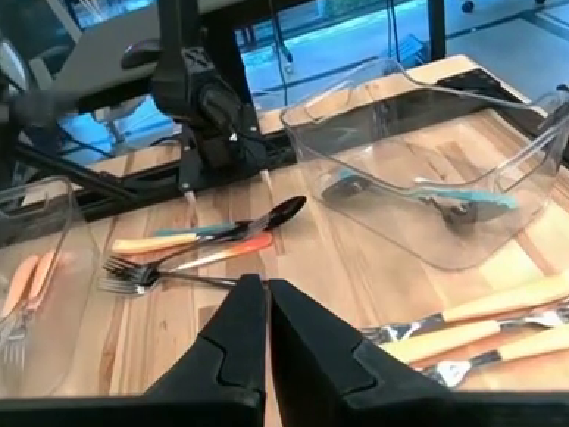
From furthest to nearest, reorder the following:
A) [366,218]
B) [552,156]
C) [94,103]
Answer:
1. [94,103]
2. [366,218]
3. [552,156]

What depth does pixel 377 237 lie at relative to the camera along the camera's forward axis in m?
0.513

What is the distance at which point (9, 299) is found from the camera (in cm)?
55.4

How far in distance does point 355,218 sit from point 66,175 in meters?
0.383

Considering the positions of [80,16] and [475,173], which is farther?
[80,16]

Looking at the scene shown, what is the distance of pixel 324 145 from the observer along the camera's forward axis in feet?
2.114

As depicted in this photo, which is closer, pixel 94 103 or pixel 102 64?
pixel 94 103

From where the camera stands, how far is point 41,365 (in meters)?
0.460

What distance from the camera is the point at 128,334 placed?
47.7 centimetres

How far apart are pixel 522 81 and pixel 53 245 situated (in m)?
2.390

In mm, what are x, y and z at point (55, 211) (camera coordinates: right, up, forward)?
(-321, 3, 634)

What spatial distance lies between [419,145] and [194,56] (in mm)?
302

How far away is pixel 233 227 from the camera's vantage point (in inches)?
22.46

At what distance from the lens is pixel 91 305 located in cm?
52.3

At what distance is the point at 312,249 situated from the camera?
1.703 feet

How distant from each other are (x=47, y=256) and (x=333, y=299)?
0.387 meters

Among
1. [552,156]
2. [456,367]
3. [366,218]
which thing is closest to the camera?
[456,367]

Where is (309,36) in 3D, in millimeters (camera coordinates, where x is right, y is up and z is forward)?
(170, 1271, 3456)

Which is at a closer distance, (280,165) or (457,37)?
(280,165)

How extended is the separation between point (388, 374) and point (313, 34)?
11.960 ft

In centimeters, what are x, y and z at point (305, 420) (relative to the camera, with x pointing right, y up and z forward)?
(0.3, -3.2, 7.5)

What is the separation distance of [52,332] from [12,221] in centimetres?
21.7

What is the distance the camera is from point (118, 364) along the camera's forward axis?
0.448 metres
